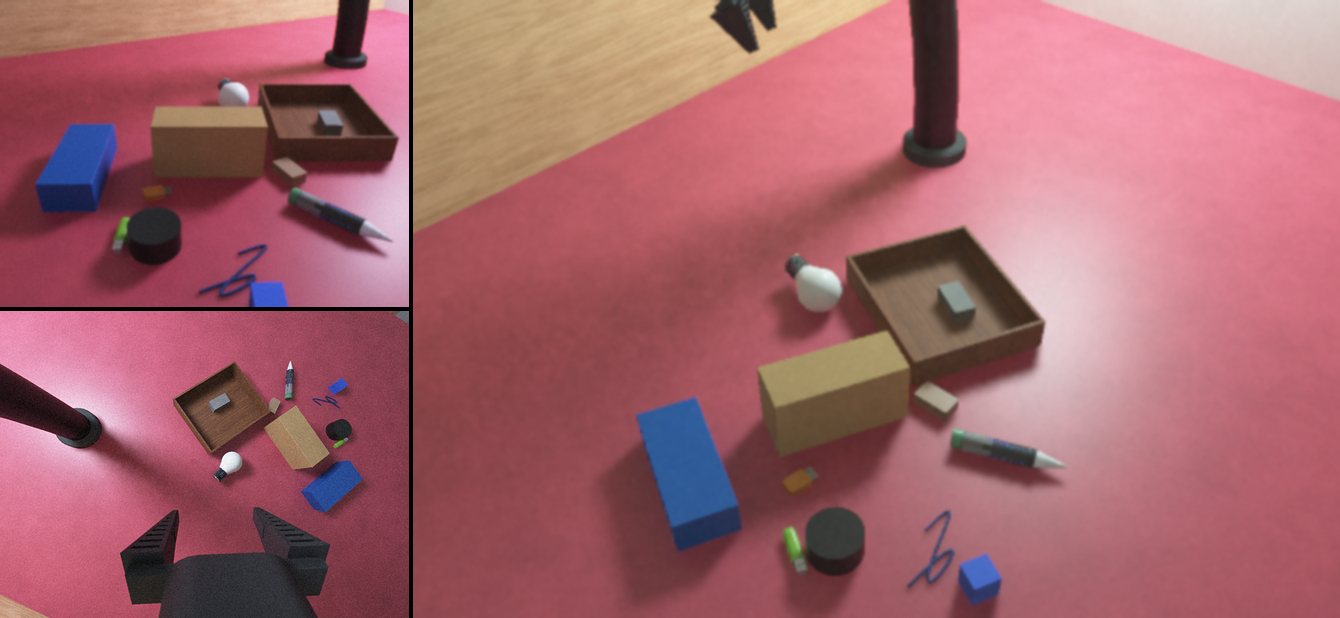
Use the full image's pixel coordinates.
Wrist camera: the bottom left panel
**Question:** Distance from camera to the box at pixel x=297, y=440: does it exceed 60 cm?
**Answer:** Nope

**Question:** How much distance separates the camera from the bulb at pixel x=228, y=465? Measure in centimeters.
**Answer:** 37.5

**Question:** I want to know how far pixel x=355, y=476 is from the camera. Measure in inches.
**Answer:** 16.4

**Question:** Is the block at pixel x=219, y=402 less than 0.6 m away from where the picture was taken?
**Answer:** Yep

